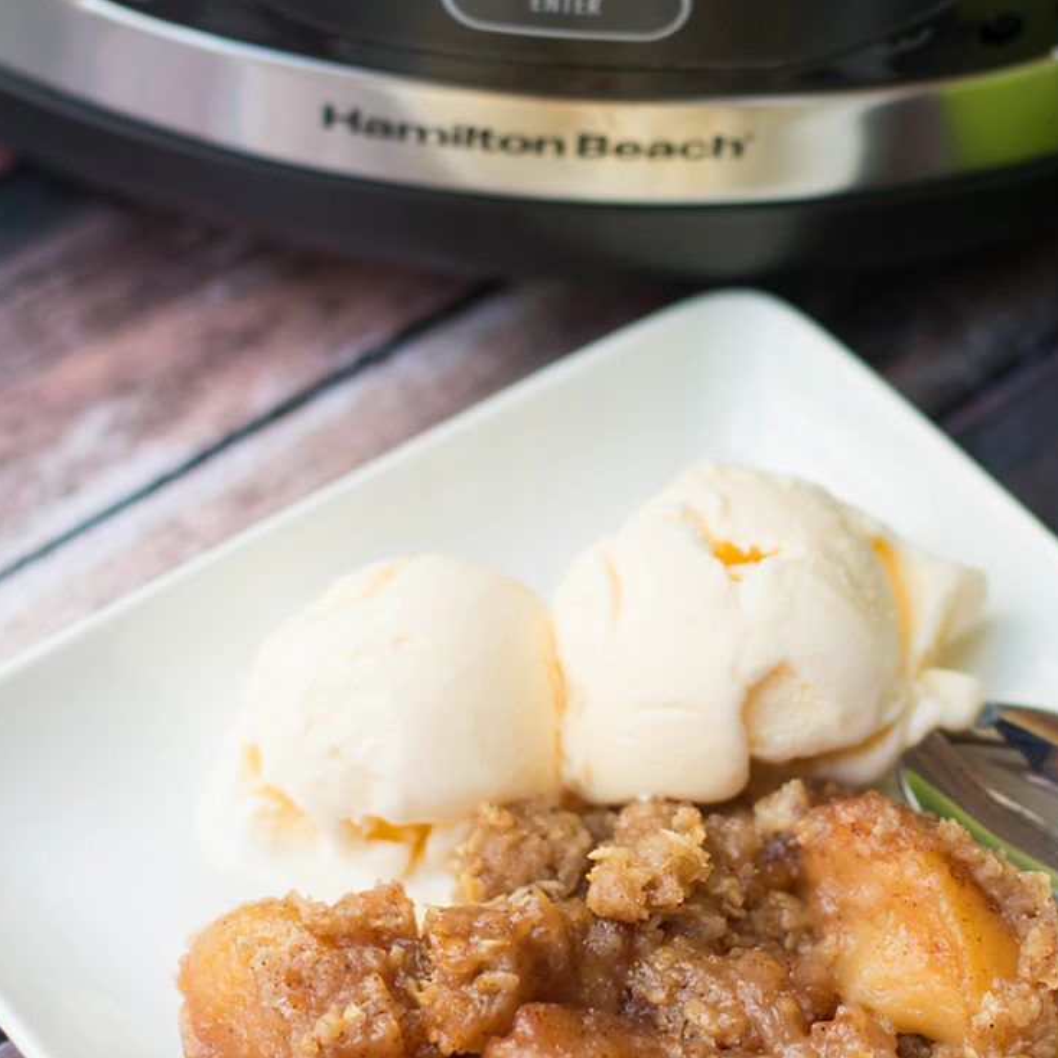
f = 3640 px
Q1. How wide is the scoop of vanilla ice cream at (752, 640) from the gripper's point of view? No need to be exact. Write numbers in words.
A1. five centimetres

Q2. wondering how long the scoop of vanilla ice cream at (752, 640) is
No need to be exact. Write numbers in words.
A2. seven centimetres

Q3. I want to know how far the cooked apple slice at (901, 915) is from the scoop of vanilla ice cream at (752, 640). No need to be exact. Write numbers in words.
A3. five centimetres

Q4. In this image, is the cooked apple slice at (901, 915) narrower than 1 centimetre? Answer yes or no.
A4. no

